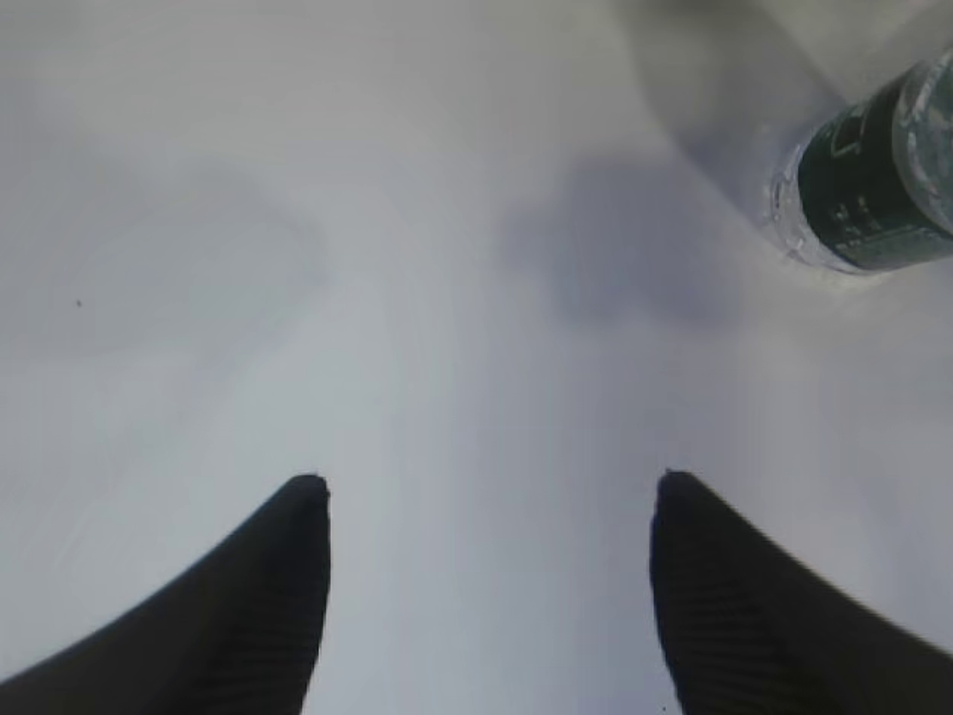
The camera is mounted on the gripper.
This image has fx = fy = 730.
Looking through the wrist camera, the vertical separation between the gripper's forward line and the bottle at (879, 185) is 3.6 centimetres up.
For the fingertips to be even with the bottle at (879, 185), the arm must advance 11.5 centimetres.
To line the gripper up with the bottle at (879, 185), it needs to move 11.3 centimetres right.
